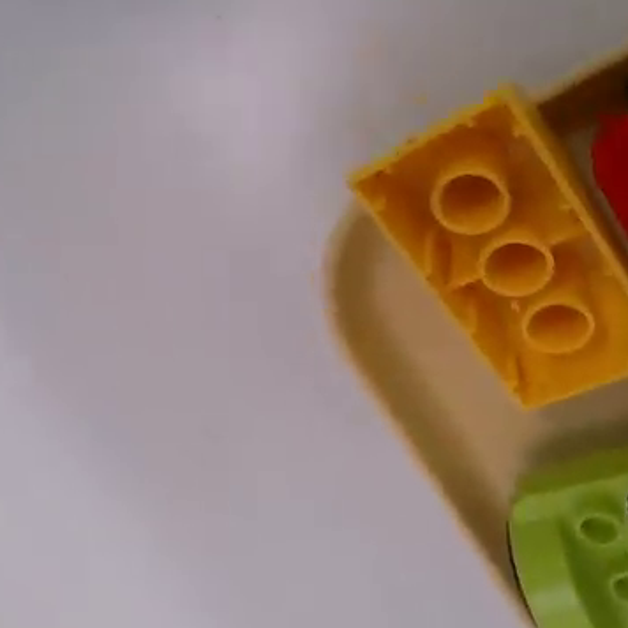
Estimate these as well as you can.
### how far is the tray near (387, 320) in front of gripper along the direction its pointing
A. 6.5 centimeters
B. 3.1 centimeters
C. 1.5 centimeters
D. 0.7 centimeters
A

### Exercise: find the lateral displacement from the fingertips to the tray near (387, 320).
2.0 centimeters to the right

